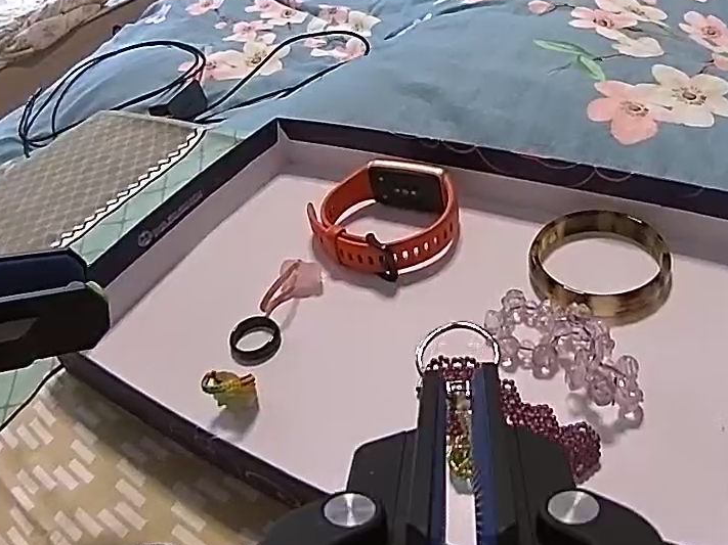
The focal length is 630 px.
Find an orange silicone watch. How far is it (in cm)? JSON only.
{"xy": [389, 184], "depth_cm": 31.1}
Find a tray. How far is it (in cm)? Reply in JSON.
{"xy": [725, 456], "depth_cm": 19.0}
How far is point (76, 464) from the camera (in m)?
0.21
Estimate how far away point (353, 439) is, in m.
0.21
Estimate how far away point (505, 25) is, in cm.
62.3
